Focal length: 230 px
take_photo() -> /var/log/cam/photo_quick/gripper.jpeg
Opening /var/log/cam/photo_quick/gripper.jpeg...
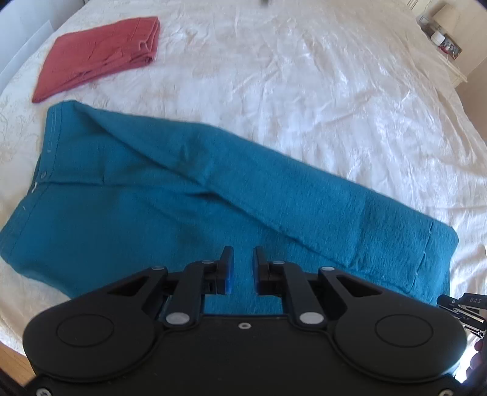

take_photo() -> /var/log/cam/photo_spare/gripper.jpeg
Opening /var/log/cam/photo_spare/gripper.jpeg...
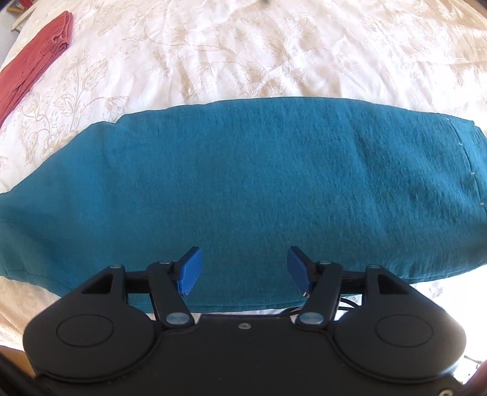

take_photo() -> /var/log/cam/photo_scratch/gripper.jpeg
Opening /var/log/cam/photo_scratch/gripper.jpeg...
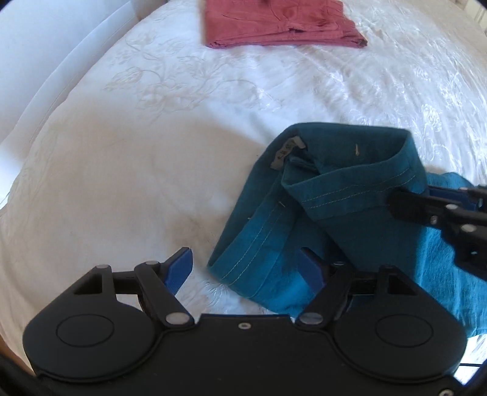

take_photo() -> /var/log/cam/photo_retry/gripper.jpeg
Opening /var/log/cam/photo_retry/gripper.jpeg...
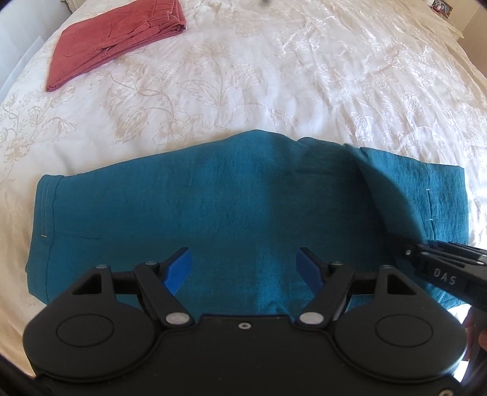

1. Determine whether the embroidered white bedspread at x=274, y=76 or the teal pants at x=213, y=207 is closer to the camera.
The teal pants.
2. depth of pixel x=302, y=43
Roughly 351 mm.
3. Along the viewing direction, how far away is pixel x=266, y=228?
Roughly 244 mm.
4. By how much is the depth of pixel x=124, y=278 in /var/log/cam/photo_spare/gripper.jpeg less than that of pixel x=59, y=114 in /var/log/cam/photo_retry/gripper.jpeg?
191 mm.
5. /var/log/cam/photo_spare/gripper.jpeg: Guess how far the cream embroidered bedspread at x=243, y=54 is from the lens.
Roughly 267 mm.
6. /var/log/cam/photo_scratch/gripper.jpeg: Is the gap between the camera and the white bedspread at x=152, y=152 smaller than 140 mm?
No.
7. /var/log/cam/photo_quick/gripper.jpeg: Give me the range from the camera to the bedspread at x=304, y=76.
Roughly 442 mm.
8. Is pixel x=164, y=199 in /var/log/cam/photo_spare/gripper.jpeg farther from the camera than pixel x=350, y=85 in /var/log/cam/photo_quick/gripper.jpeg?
No.
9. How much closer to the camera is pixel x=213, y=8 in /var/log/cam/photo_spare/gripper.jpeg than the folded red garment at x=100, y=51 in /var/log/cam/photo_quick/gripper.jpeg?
75 mm.
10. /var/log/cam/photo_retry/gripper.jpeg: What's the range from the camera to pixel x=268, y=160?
Roughly 257 mm.
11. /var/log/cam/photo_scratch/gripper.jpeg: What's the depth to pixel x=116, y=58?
Roughly 284 mm.
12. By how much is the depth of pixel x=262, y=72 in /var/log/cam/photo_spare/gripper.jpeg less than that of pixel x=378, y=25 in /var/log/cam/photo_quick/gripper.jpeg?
412 mm.
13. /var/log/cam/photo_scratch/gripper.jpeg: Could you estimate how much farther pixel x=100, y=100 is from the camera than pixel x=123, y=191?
Roughly 40 mm.
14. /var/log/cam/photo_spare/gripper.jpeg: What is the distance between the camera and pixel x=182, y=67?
Roughly 269 mm.
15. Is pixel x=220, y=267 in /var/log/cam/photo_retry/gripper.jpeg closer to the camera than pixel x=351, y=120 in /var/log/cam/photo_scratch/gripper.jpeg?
Yes.
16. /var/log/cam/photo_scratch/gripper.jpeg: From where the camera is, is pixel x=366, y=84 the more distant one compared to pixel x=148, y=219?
Yes.
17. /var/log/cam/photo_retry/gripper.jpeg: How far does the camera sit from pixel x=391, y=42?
Roughly 407 mm.
